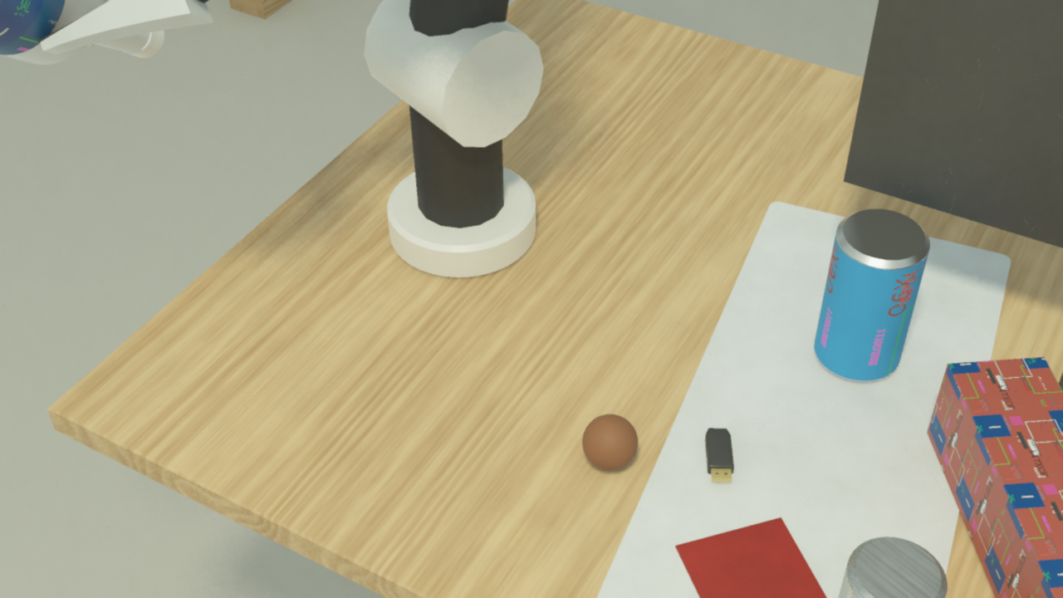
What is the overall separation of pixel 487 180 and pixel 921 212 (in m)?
0.391

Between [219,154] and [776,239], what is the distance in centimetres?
167.6

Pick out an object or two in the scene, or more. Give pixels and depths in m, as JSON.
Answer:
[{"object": "plug", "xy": [719, 454], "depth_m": 0.907}, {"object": "ball", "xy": [609, 442], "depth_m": 0.887}]

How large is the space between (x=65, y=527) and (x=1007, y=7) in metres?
1.523

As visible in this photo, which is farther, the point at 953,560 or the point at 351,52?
the point at 351,52

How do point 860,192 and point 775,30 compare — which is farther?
point 775,30

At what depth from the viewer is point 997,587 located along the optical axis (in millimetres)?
823

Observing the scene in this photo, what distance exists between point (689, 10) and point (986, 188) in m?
2.103

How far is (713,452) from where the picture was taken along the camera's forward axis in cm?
90.9

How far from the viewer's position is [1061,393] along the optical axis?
862 mm

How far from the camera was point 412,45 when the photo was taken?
3.141 ft

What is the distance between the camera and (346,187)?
3.807ft

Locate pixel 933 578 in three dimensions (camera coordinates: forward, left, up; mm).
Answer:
(681, -214, -149)

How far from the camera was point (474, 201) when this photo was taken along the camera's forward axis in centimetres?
104.5

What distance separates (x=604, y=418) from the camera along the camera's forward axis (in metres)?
0.899

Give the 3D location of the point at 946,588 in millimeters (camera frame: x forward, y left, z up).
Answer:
(680, -221, -154)

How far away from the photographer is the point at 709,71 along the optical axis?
4.258ft

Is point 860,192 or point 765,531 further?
point 860,192
